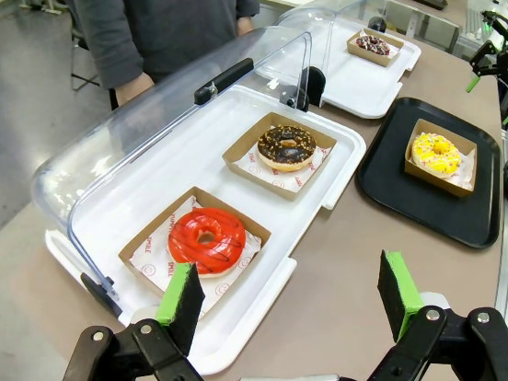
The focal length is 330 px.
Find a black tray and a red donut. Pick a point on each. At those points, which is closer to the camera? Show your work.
Black tray: pixel (468, 219), depth ≈ 48.9 cm
Red donut: pixel (217, 256), depth ≈ 37.6 cm
Depths: 37.6 < 48.9
Closer to the camera: red donut
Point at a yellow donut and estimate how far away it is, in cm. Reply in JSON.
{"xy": [435, 155], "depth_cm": 53.9}
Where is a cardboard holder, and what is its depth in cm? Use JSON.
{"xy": [462, 144], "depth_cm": 59.1}
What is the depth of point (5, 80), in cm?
217.8
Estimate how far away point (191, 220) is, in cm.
40.2
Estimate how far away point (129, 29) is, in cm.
54.0
